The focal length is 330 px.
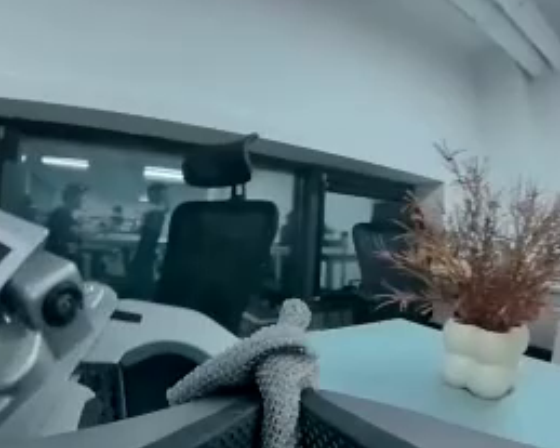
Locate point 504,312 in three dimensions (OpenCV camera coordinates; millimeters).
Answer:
(256, 101, 322)

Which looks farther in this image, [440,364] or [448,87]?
[448,87]

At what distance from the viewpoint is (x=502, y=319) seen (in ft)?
1.068

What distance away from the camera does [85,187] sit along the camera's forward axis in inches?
61.77

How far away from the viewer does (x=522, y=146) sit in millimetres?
2491

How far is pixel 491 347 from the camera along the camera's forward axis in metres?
0.320

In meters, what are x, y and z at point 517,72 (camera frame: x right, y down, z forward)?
(2.207, -1.418, 2.487)

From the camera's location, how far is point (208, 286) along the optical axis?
3.421 ft

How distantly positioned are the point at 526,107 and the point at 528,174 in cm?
62.8

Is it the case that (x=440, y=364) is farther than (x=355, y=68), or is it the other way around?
(x=355, y=68)

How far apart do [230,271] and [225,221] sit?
0.614 ft

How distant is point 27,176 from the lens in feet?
4.640

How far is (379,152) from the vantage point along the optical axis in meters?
2.162

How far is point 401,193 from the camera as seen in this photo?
8.557 ft

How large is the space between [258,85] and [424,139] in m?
1.423

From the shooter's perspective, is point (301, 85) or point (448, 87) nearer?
point (301, 85)

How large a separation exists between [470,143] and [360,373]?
9.728 feet
